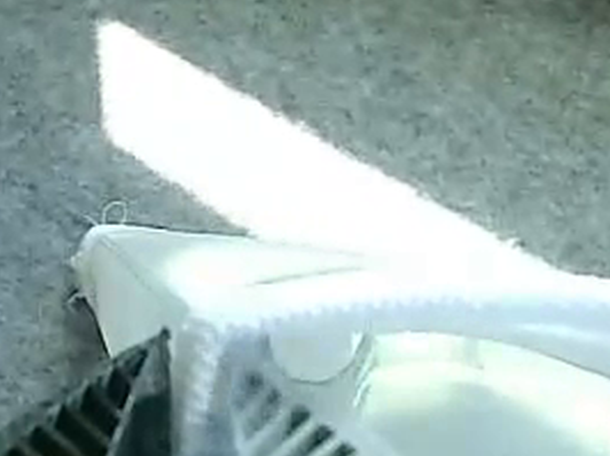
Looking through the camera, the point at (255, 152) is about 34.7cm away.
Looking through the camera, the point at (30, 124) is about 33.3cm away.
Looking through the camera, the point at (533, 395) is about 30.7cm away.
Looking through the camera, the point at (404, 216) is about 34.7cm away.
